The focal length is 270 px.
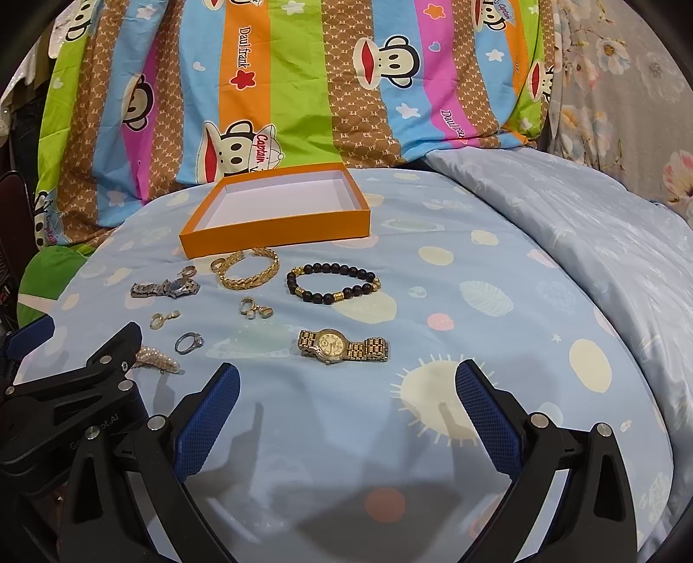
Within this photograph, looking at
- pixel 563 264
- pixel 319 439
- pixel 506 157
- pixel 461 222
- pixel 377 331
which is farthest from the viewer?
pixel 506 157

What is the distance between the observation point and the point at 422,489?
103 mm

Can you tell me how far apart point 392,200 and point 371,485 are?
13.62 inches

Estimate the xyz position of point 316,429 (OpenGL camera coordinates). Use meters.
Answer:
(-0.017, -0.074, -0.130)

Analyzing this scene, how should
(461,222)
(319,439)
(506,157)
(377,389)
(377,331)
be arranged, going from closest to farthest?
1. (319,439)
2. (377,389)
3. (377,331)
4. (461,222)
5. (506,157)

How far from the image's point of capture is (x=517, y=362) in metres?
0.16

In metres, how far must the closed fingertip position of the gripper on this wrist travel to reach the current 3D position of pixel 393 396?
0.04

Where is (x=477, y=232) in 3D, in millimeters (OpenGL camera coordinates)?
(159, 73, -297)

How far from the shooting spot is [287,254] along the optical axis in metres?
0.26

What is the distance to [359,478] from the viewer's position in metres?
0.11

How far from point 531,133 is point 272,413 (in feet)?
3.82

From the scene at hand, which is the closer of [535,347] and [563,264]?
[535,347]

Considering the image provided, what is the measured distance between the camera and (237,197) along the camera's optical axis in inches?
15.20

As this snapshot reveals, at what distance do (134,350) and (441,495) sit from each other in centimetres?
17.7

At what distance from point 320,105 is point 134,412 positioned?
0.68 meters

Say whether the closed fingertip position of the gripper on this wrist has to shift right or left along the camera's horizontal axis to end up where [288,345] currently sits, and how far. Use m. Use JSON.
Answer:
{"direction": "left", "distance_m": 0.041}

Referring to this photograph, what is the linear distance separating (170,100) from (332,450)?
84.8 cm

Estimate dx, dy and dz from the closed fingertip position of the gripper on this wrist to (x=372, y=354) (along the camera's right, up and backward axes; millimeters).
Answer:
(14, -3, -33)

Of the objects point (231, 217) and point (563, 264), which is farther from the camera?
point (231, 217)

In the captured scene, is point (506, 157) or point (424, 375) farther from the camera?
point (506, 157)

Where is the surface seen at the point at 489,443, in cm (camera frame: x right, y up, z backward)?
(5.0, -5.4, -7.5)

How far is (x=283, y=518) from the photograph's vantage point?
91 millimetres

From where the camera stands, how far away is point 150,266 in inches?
9.97

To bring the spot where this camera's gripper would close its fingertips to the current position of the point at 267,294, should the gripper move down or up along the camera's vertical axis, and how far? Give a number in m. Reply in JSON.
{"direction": "up", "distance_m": 0.034}

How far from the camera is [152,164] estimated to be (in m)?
0.52

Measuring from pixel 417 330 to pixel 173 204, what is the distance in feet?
1.56

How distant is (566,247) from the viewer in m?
0.23
